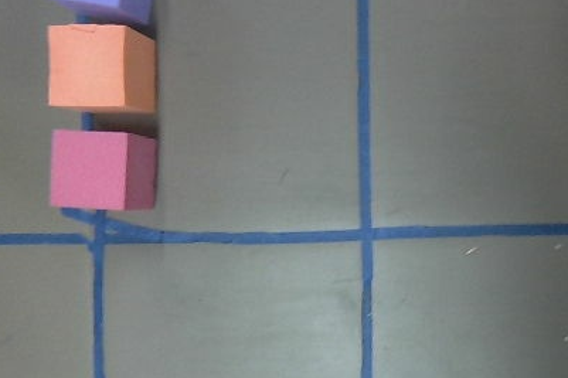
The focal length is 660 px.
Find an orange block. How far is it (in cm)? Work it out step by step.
Pixel: (102, 63)
Opposite edges: (50, 68), (155, 68)
Apparent span = 155 − 50 = 105 px
Real span ≈ 7.8 cm
Depth = focal length × real span / apparent span = 660 × 7.8 / 105 = 49.0 cm
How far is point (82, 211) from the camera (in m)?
0.574
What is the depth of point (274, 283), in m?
0.569
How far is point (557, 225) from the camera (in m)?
0.548
